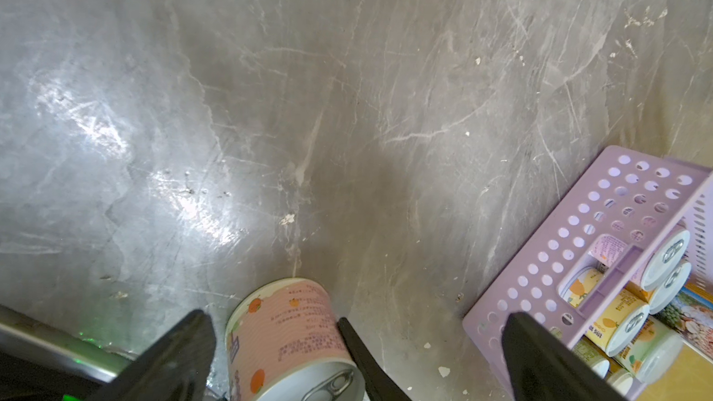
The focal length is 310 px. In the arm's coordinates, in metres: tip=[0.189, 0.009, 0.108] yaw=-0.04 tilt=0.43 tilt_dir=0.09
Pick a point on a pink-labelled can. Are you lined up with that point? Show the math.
Pink-labelled can: pixel (294, 373)
Spot straight below the gripper: (281, 176)
Gap right in the image: about -0.013 m (measured parallel to the ground, though from here the point appears right of the landing spot)
Gap up in the image: about -0.074 m
Image right, in the arm's axes = (cos(yaw), sin(yaw)) = (cos(-0.04), sin(-0.04)) = (0.999, -0.040)
Image up, in the arm's axes = (-sin(yaw), cos(yaw)) = (0.040, 0.999)
Move = gap right * image right + gap up * image up = -0.013 * (0.999, -0.040) + (-0.074) * (0.040, 0.999) = (-0.016, -0.073) m
New position = tip + move = (0.189, 0.009) + (-0.016, -0.073) = (0.173, -0.064) m
Length of the move = sqrt((-0.016)^2 + (-0.073)^2) = 0.075 m
Lined up (within 0.02 m)? 0.075 >= 0.02, so no
